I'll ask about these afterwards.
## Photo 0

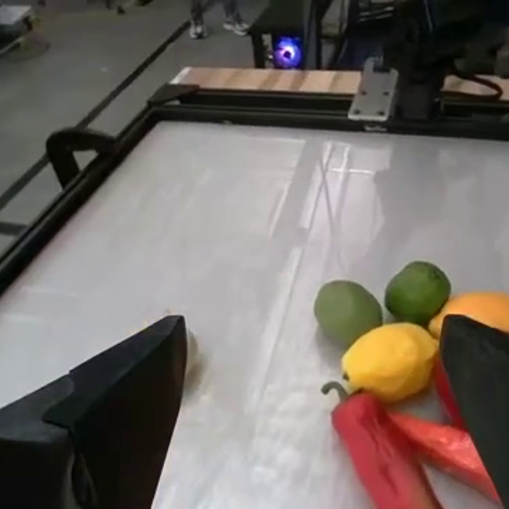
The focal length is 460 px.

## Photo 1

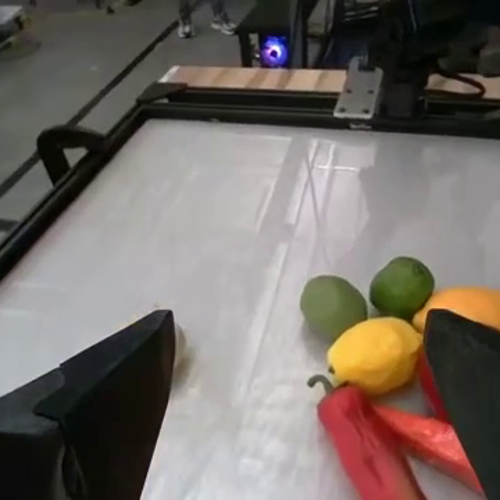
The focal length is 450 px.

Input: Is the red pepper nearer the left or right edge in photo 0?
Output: Right.
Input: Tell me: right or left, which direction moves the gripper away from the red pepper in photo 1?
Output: Left.
